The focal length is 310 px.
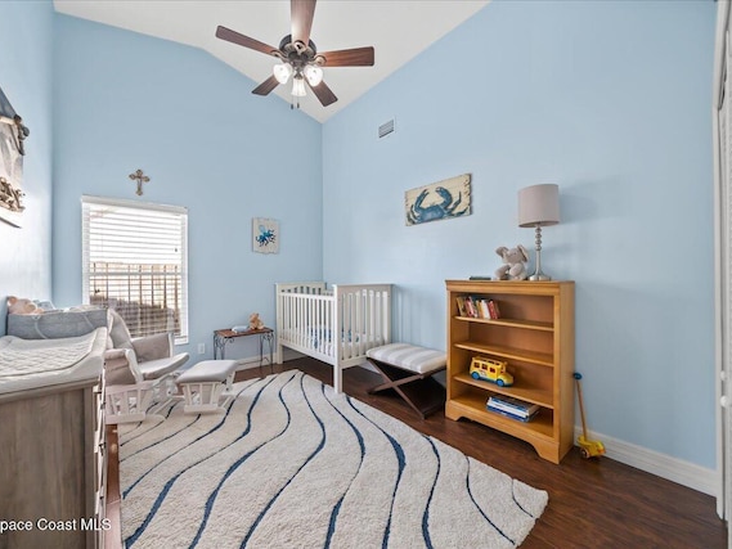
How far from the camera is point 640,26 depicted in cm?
197

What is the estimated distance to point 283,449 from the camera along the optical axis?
200 centimetres

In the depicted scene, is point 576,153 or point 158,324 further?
point 158,324

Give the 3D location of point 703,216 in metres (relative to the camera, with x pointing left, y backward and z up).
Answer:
(-1.81, -1.78, 0.31)

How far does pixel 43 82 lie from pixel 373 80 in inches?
121

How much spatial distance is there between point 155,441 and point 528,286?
274 cm

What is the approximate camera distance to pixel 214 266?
365 centimetres

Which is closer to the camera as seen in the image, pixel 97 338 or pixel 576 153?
pixel 97 338

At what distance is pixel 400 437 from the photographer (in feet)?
7.19

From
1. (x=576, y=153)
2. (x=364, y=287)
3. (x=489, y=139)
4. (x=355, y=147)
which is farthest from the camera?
(x=355, y=147)

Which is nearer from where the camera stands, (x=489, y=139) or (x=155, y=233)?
(x=489, y=139)

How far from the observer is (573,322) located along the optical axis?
7.24 feet

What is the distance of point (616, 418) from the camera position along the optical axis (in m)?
2.07

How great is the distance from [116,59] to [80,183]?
1.36 m

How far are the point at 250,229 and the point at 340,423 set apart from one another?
267 cm

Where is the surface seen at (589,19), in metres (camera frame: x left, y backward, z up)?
(-1.48, -2.16, 1.70)

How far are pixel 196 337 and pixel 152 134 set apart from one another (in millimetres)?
2293

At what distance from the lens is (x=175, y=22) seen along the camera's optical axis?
306 cm

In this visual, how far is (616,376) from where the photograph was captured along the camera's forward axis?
2.07 meters

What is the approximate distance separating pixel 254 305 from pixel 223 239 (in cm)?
91

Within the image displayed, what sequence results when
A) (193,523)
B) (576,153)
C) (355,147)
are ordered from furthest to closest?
(355,147) > (576,153) > (193,523)

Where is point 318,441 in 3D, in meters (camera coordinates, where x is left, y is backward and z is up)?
(0.33, -2.10, -1.15)

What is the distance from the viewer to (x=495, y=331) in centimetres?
262
